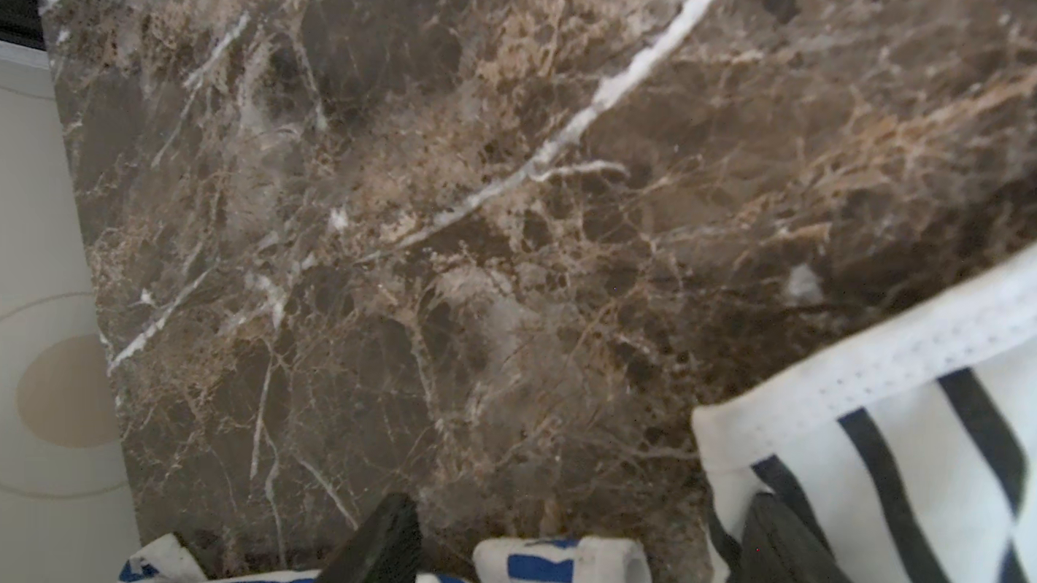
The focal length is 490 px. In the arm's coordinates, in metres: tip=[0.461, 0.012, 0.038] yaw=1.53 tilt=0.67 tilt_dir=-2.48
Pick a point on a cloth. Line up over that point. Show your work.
Cloth: at (1026, 455)
Spot straight below the gripper: (626, 469)
Gap right in the picture: about 0.071 m
Gap up in the picture: about 0.018 m
Picture right, in the arm's axes = (cos(yaw), sin(yaw)) = (cos(1.53), sin(1.53)) = (0.041, 0.999)
Picture up, in the arm's axes = (-sin(yaw), cos(yaw)) = (-0.999, 0.041)
Move = gap right * picture right + gap up * picture up = 0.071 * (0.041, 0.999) + 0.018 * (-0.999, 0.041) = (-0.015, 0.072) m
New position = tip + move = (0.461, 0.012) + (-0.015, 0.072) = (0.446, 0.084) m
Length of the move = sqrt((-0.015)^2 + 0.072^2) = 0.074 m
Lined up to begin with (within 0.02 m)? 0.074 >= 0.02, so no
